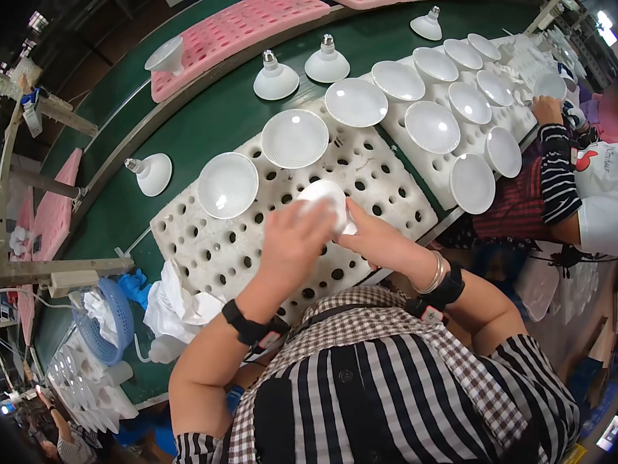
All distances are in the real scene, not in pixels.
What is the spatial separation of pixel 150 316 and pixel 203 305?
0.21 m

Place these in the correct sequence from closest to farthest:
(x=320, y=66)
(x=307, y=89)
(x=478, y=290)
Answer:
(x=478, y=290) → (x=320, y=66) → (x=307, y=89)

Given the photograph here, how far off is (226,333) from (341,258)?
0.859ft

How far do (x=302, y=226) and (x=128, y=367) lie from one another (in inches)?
28.32

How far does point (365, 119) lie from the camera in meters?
0.38

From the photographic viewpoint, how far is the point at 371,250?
30.4 cm

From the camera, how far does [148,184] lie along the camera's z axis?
47.6 centimetres

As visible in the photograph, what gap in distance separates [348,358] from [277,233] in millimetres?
188

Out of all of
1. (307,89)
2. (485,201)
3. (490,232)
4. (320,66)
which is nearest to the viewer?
(485,201)

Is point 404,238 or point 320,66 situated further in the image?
point 320,66

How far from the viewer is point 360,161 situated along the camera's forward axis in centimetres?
46.4

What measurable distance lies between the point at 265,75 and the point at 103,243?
66.0 centimetres

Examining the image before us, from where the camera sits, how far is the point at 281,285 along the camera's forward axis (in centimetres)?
30.7

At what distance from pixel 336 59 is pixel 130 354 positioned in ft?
3.24

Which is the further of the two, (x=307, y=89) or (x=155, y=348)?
(x=307, y=89)

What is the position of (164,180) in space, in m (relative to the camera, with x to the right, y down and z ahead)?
(-0.363, -0.128, 0.503)

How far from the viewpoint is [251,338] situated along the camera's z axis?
12.26 inches

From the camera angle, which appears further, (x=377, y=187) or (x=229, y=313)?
(x=377, y=187)

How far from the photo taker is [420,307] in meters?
0.28

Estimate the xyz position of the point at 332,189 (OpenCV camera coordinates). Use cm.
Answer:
(3.7, -6.7, 37.1)

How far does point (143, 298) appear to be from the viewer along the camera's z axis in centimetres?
50.6

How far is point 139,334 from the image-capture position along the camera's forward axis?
0.50 m

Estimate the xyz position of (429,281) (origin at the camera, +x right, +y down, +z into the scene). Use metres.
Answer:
(0.155, 0.064, 0.273)
